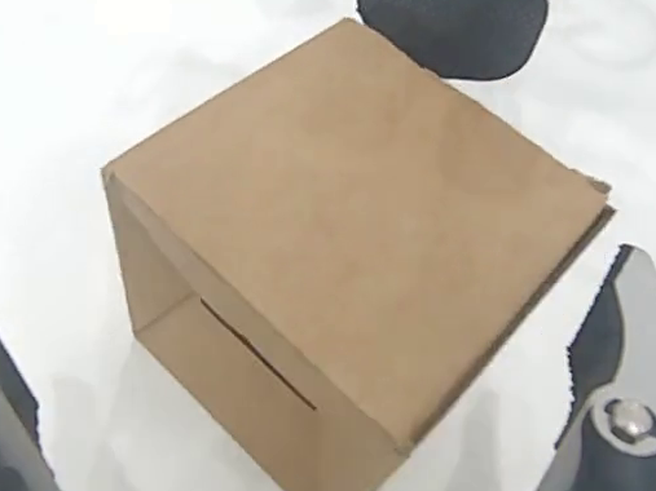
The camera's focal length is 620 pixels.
<question>How wide does the cardboard located at (331, 240) measure? In inches, please. Digits only.</question>
<answer>4.2</answer>
